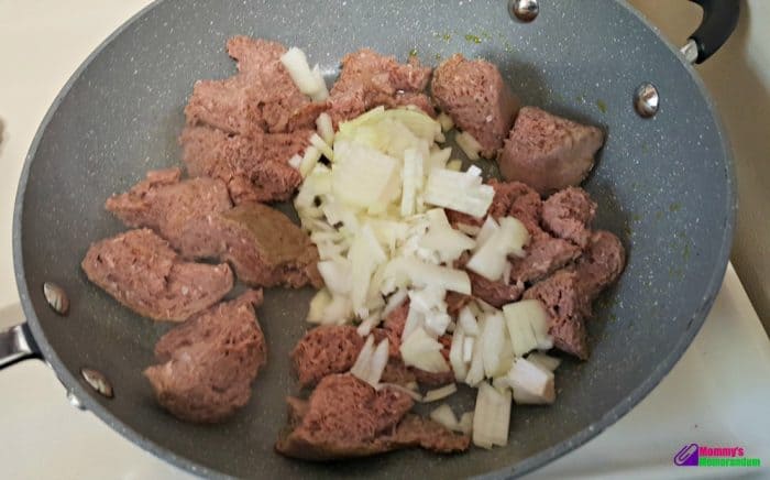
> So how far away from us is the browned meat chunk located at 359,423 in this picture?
About 36.0 cm
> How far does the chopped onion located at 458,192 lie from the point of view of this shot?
About 41.4 cm
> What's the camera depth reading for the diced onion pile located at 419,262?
About 40.1 cm
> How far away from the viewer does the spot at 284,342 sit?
About 40.3 cm
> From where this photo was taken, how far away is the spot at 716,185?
About 36.9 cm
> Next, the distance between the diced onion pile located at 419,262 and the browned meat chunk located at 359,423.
About 7.2 cm
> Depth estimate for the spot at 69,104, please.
About 39.9 cm
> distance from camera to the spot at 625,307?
About 38.7 cm
